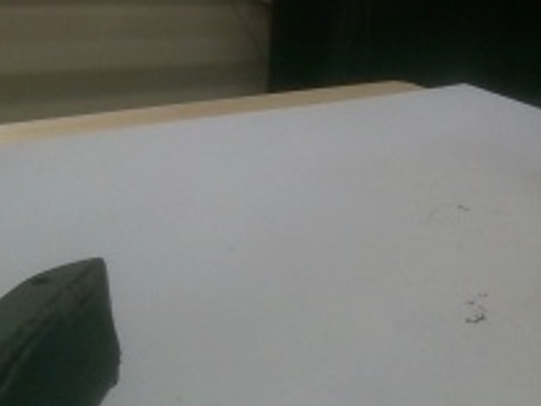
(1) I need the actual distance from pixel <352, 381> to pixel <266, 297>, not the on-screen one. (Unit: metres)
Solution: 0.064 m.
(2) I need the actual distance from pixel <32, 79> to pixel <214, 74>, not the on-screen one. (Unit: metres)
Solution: 0.571 m.
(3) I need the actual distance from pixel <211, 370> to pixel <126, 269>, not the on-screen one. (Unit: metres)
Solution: 0.084 m.
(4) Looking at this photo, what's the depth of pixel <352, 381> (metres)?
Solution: 0.221 m.
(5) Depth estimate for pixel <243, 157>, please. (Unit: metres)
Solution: 0.427 m.
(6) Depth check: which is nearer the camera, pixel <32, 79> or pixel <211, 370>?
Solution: Pixel <211, 370>.
